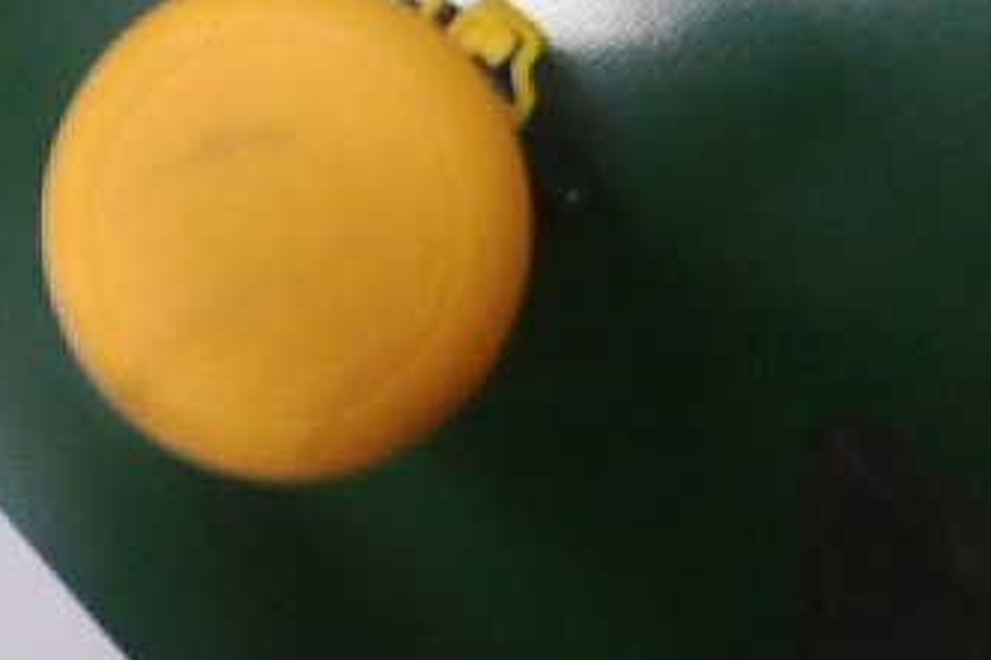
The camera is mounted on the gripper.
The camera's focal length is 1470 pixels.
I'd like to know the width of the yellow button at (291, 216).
3.9 centimetres
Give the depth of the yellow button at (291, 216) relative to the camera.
10.9 centimetres
